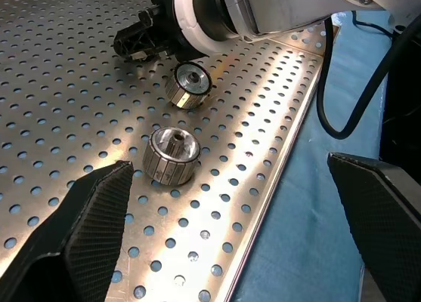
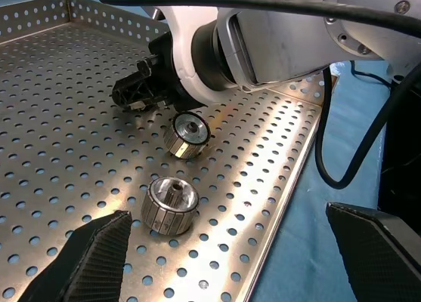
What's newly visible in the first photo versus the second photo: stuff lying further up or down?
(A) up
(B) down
B
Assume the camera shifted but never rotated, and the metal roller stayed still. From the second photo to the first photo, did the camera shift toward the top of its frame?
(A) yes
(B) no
B
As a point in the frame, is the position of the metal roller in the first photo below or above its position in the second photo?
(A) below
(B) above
B
